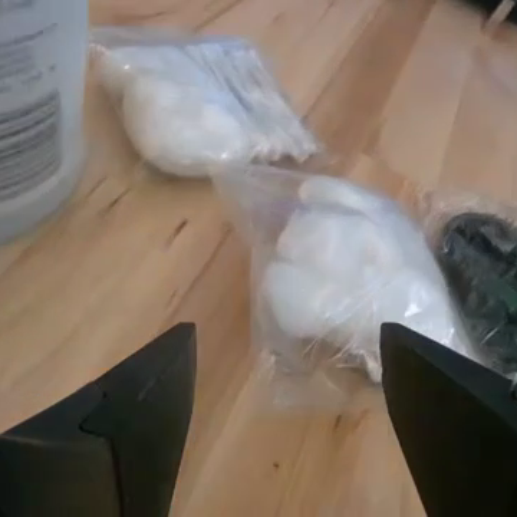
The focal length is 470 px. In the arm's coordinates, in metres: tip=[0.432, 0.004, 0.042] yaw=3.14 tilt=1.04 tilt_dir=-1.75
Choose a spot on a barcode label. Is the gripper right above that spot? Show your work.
Barcode label: at (22, 131)
Spot straight below the gripper: (239, 418)
Error right in the image ≈ -0.076 m
Error up in the image ≈ 0.054 m
Image right, in the arm's axes = (cos(yaw), sin(yaw)) = (cos(3.14), sin(3.14)) = (-1.000, 0.002)
Image up, in the arm's axes = (-sin(yaw), cos(yaw)) = (-0.002, -1.000)
Move = error right × image right + error up × image up = -0.076 × (-1.000, 0.002) + 0.054 × (-0.002, -1.000) = (0.076, -0.054) m
Goal = tip + move = (0.432, 0.004) + (0.076, -0.054) = (0.508, -0.050) m
Length of the move = √(0.076² + (-0.054)²) = 0.093 m
Lined up (within 0.02 m)? 0.093 ≥ 0.02, so no
